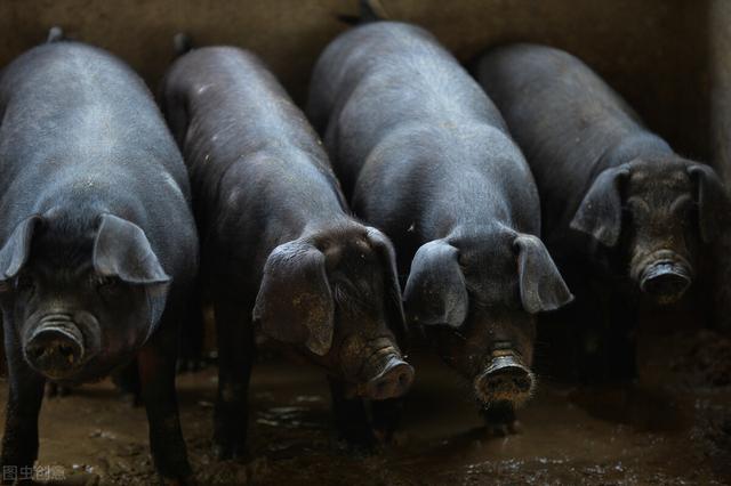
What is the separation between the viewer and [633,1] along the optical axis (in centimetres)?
1390

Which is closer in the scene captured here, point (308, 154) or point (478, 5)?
point (308, 154)

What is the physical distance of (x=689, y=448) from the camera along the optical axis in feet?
36.3

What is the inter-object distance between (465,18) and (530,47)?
0.50 meters

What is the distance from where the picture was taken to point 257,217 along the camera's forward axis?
10.1m

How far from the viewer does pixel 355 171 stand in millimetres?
11732

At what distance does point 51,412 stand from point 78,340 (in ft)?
10.0

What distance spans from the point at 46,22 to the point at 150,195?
3.54 metres

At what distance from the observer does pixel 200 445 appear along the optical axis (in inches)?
429

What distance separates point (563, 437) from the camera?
11.3m

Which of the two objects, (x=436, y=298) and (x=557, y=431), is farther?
(x=557, y=431)

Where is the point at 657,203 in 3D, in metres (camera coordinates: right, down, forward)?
(1.39, -0.19, 11.35)

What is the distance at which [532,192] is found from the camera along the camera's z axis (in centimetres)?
1112

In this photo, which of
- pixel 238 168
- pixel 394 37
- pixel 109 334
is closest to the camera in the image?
pixel 109 334

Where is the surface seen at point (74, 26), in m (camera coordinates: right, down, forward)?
(-1.60, -1.19, 13.12)

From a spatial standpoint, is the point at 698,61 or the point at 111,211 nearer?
the point at 111,211

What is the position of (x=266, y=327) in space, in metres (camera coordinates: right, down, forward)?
(-0.38, 0.33, 9.23)

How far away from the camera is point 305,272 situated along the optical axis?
356 inches

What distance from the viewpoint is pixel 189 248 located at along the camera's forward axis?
995 centimetres

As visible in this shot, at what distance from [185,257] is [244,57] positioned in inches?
109

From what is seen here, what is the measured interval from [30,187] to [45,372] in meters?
1.17

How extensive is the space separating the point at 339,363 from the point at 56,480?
5.08 ft

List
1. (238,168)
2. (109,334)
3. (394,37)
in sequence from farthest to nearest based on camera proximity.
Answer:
(394,37) → (238,168) → (109,334)
